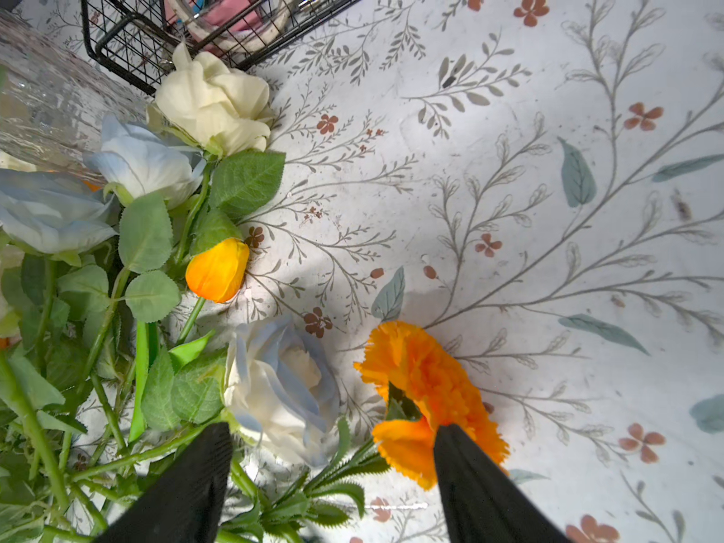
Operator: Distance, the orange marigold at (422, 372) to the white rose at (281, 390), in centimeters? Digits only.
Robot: 6.9
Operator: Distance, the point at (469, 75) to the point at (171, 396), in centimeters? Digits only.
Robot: 26.1
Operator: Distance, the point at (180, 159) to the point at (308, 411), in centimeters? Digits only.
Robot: 16.7
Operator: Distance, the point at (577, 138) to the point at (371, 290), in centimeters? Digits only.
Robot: 13.2
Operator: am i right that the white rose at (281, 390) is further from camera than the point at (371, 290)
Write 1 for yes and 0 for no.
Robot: 0
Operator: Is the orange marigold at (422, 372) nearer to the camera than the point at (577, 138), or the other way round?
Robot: orange marigold at (422, 372)
